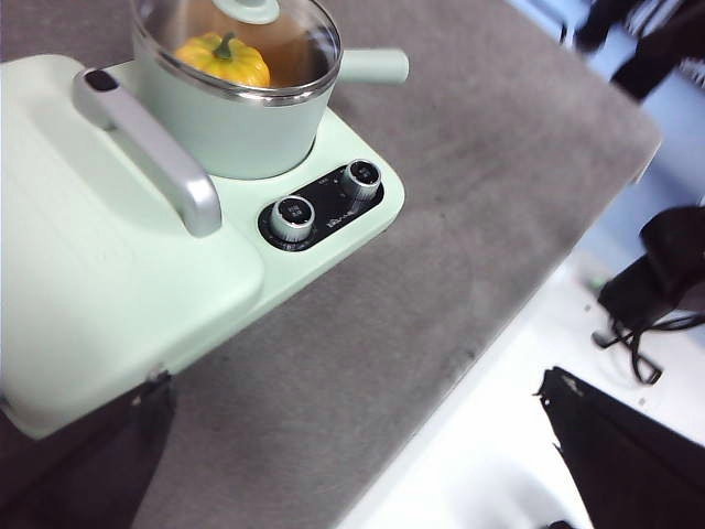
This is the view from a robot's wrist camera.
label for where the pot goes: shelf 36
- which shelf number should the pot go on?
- shelf 36
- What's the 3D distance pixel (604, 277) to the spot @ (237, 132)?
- About 446 mm
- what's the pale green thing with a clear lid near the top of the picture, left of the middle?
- it's a cooking pot with a side handle.
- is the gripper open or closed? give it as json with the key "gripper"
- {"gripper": "open"}
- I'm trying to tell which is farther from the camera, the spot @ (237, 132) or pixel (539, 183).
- Pixel (539, 183)
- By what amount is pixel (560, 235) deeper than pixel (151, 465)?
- About 485 mm
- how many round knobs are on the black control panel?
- there are two knobs on the panel.
